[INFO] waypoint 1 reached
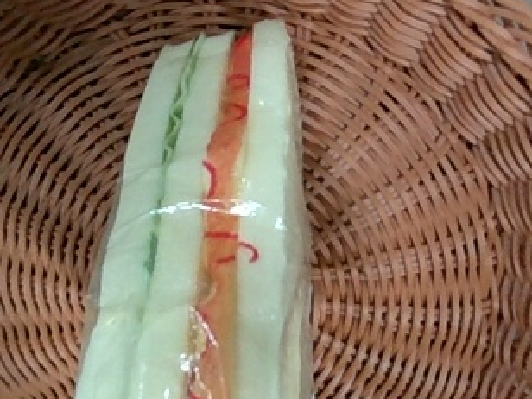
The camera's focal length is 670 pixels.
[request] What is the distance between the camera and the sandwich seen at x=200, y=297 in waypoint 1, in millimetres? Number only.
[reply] 164
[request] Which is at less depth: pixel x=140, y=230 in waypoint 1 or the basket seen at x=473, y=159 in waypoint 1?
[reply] pixel x=140, y=230 in waypoint 1
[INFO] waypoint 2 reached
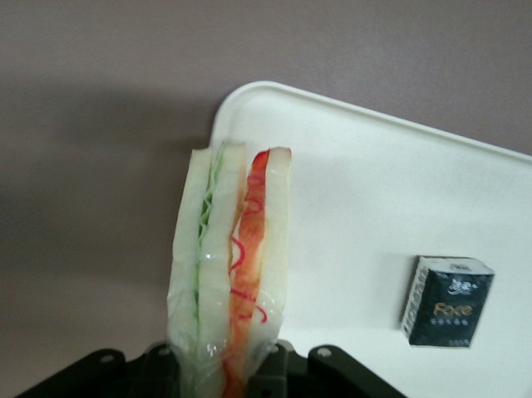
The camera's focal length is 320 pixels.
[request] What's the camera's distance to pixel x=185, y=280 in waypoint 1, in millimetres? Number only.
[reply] 167
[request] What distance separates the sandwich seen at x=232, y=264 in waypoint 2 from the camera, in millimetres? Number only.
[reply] 128
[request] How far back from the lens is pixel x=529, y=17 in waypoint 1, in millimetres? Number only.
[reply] 189
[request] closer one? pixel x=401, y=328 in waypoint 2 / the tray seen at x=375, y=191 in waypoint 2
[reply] tray seen at x=375, y=191 in waypoint 2
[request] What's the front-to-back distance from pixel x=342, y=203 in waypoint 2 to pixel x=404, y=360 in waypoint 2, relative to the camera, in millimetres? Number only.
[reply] 52
